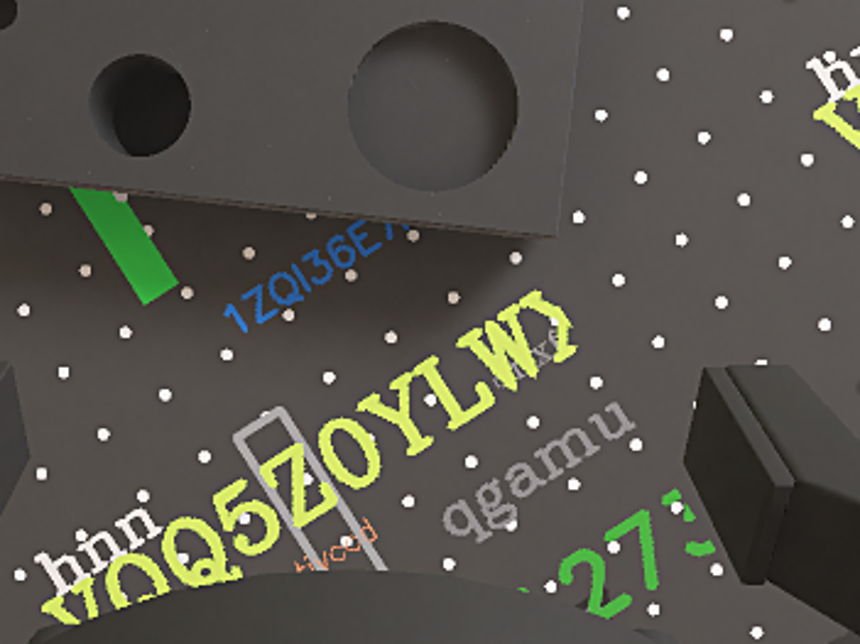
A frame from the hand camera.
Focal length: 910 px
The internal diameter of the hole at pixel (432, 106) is 4.4 centimetres.
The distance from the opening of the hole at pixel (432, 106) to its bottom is 0.5 centimetres.
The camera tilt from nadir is 6 degrees.
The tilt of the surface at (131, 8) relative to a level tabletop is 0 degrees.
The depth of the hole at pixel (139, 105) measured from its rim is 2.3 centimetres.
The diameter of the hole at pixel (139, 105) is 2.7 centimetres.
